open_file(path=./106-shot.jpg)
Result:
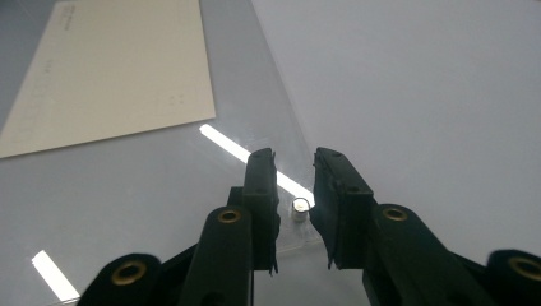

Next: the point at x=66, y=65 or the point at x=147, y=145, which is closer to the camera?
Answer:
point at x=147, y=145
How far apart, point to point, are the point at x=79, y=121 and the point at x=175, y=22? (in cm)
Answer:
12.3
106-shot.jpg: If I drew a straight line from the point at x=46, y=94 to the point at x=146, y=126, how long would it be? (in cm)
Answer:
8.7
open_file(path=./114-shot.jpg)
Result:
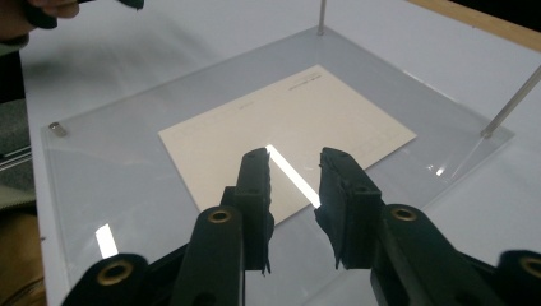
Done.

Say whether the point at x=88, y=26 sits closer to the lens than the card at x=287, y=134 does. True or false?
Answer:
False
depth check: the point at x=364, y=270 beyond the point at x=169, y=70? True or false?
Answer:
False
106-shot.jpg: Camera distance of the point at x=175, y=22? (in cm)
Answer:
24.6
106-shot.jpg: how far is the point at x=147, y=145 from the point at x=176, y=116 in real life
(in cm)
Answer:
2.7
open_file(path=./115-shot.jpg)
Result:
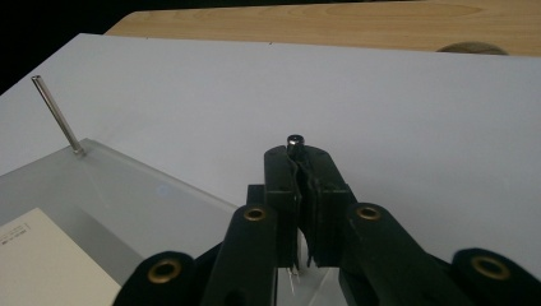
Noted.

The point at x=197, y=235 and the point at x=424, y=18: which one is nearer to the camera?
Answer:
point at x=197, y=235
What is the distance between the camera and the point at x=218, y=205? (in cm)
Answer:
16.8
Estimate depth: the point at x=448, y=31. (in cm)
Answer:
22.2
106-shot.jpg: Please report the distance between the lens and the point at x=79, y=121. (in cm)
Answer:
18.3
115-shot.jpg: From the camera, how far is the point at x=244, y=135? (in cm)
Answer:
19.7
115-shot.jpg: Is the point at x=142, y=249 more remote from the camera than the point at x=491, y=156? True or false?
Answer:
True
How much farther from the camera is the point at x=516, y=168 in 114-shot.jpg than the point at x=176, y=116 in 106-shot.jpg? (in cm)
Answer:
3.1
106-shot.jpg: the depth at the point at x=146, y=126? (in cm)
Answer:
17.8
